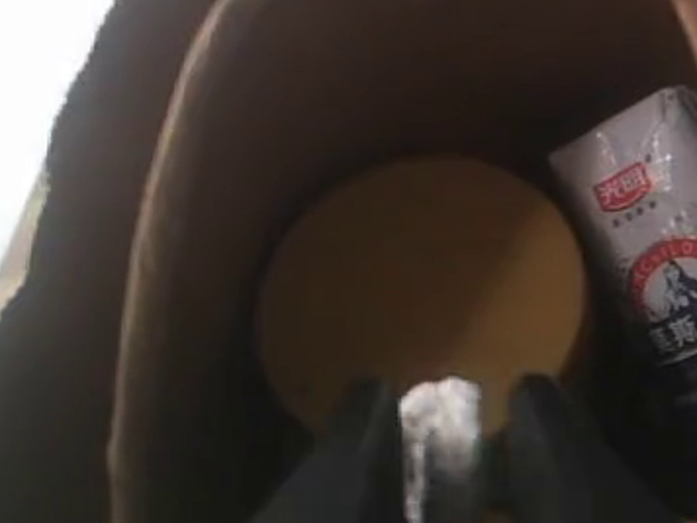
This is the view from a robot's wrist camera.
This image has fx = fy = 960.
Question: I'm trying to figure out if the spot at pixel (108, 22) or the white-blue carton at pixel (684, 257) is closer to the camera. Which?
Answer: The spot at pixel (108, 22) is closest.

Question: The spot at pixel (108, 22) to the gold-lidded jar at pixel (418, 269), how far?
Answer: About 110 millimeters apart.

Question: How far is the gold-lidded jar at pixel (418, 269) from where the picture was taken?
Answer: Looks like 264 millimeters.

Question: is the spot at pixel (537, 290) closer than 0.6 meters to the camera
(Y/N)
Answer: Y

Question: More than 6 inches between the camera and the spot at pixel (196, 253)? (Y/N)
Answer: Y

